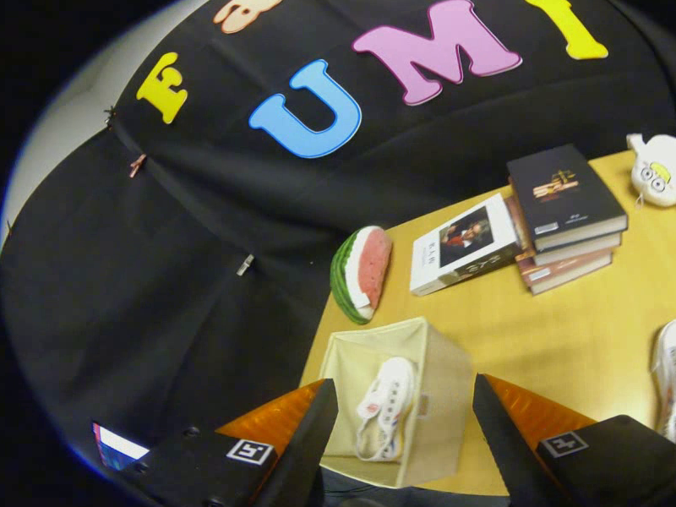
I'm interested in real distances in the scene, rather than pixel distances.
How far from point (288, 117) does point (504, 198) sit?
65.7 centimetres

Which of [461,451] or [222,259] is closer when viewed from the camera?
[461,451]

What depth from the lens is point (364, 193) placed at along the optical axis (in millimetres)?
881

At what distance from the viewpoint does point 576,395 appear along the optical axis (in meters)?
0.223

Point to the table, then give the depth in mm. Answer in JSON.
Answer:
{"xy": [583, 329], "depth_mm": 278}

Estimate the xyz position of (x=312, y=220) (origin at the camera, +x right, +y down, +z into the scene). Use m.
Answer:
(-0.098, -0.136, 1.014)

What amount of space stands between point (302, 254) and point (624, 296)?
41.37 inches

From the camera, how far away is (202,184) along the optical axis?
1.008m

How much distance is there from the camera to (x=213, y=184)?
994mm

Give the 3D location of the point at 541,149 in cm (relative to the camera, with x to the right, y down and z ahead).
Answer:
(53.6, -35.6, 56.8)

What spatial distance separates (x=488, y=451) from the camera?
260 mm

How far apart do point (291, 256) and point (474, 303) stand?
0.804 metres

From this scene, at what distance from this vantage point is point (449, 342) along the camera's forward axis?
0.356 meters

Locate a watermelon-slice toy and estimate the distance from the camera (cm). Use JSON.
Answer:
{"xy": [362, 274], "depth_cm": 64.4}

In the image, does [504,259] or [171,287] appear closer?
[504,259]

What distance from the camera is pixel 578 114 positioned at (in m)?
0.437

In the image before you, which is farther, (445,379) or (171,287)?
(171,287)

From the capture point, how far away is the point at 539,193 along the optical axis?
1.228 ft

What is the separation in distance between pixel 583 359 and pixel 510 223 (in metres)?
0.304

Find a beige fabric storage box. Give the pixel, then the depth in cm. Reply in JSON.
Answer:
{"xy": [439, 362], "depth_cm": 31.9}

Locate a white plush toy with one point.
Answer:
(665,170)

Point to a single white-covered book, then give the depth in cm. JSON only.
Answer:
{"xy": [465, 246], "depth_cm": 50.0}
